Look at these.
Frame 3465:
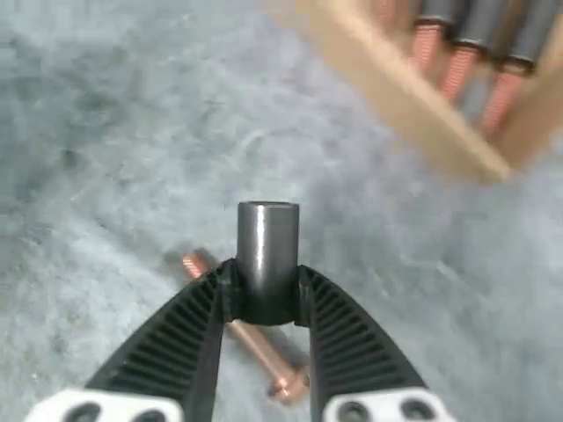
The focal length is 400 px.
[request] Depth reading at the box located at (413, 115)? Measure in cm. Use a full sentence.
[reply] The image puts the box located at (413, 115) at a depth of 14.8 cm.
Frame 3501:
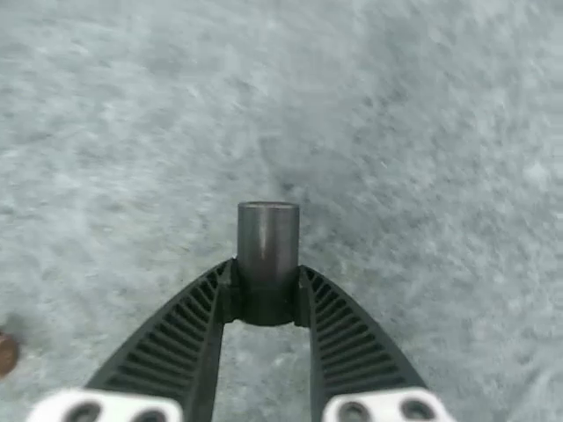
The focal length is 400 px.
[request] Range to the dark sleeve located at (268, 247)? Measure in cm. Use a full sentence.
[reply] The dark sleeve located at (268, 247) has a depth from the camera of 12.0 cm.
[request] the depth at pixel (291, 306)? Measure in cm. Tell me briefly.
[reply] The camera sees pixel (291, 306) at a depth of 12.6 cm.
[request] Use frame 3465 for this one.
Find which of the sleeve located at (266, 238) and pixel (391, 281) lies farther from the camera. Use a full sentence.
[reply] Of the two, the sleeve located at (266, 238) and pixel (391, 281), the farther is pixel (391, 281).
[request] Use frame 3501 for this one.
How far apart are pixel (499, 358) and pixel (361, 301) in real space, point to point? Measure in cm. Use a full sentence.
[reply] The actual distance between pixel (499, 358) and pixel (361, 301) is close to 5.7 cm.
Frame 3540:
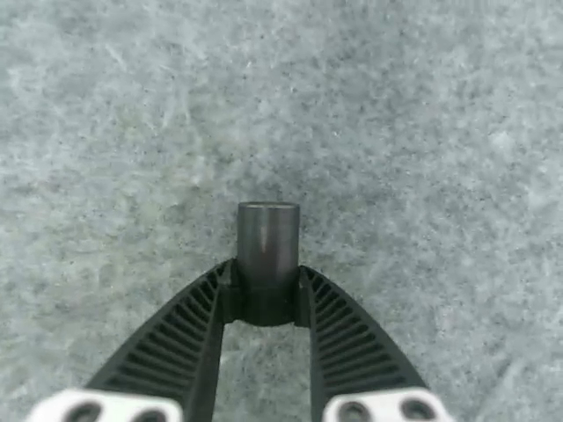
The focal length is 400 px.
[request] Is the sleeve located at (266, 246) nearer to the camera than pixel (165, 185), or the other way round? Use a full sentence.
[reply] For pixel (165, 185) versus the sleeve located at (266, 246), closer to the camera is the sleeve located at (266, 246).
